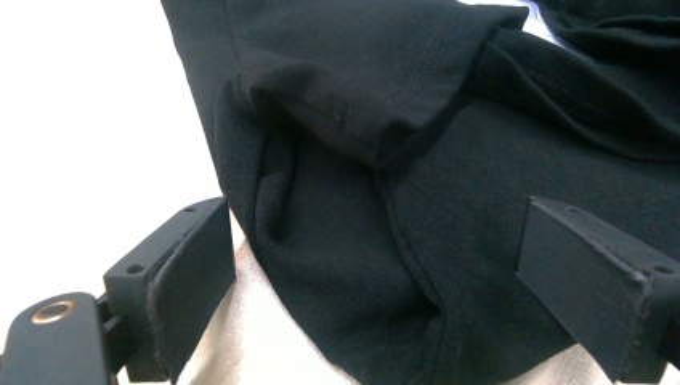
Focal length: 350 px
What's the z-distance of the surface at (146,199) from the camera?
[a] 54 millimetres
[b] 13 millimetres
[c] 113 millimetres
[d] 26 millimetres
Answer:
[c] 113 millimetres
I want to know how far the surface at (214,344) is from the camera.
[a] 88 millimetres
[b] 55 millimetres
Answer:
[a] 88 millimetres
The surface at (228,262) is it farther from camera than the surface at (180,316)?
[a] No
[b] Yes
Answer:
[b] Yes
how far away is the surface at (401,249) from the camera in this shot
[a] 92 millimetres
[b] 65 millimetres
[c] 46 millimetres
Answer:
[a] 92 millimetres
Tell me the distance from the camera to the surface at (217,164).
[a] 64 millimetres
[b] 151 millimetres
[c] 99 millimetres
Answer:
[c] 99 millimetres
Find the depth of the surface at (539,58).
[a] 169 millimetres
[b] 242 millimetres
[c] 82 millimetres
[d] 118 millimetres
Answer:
[d] 118 millimetres
